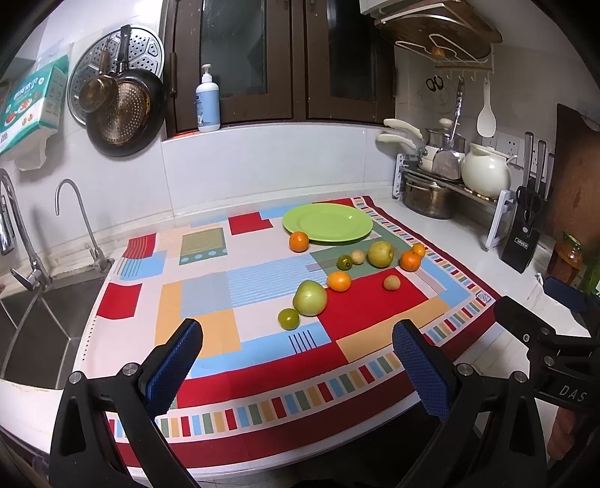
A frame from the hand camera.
distance camera the surface at (211, 183)
In inches, please.
22.0 inches

Who's closer to the camera, the surface at (235, 353) or the surface at (428, 208)?
the surface at (235, 353)

Need to know how much deeper the surface at (341, 236) is than the surface at (309, 270). In inches, please.
3.6 inches

Tell me the distance between the surface at (309, 270) and the surface at (230, 365). In inches, please.
8.8 inches

Please compare the surface at (458, 94) and the surface at (230, 365) and say which is nearer to the camera.
the surface at (230, 365)

From the surface at (235, 353), how far is the surface at (428, 208) in inches?
25.9 inches

